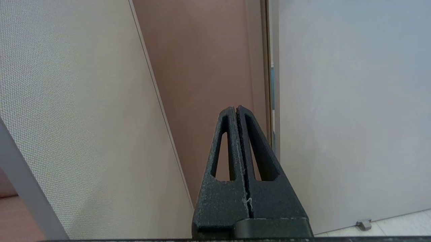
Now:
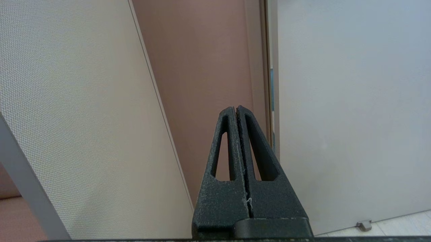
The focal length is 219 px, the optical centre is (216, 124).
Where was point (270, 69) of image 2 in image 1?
[271, 68]
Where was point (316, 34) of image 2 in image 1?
[317, 33]
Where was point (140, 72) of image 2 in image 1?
[140, 71]
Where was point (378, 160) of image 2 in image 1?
[378, 159]
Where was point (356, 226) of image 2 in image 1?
[356, 225]
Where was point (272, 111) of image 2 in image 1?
[272, 110]
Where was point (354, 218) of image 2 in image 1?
[353, 217]
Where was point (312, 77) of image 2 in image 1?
[313, 76]
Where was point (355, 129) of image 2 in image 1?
[355, 129]
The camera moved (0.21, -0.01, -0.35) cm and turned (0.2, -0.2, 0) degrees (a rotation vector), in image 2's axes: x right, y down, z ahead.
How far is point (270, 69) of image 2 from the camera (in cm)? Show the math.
In image 1: (271, 68)
Lens distortion: small
With the camera's turn undone = (271, 68) rotated by (-0.2, 0.2, 0) degrees = (272, 69)
Disparity in x = 272 - 270 = 2 px, too small to triangulate
Depth ~ 52.6 cm
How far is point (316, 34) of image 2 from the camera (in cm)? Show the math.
In image 1: (317, 33)
Lens distortion: small
With the camera's turn undone = (317, 33) rotated by (-0.2, 0.2, 0) degrees = (318, 34)
Disparity in x = 318 - 316 = 2 px, too small to triangulate
Depth ~ 48.5 cm
